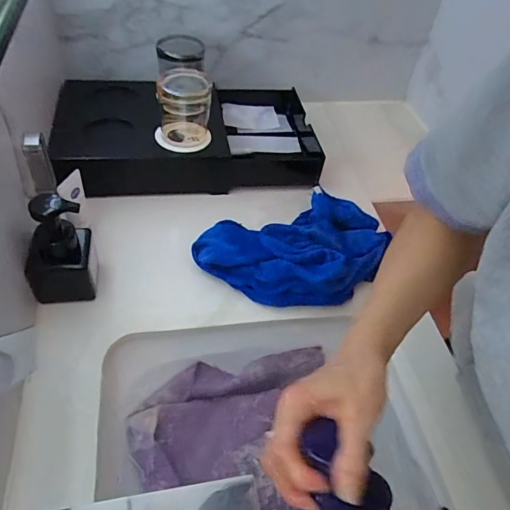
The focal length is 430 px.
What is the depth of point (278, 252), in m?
0.565
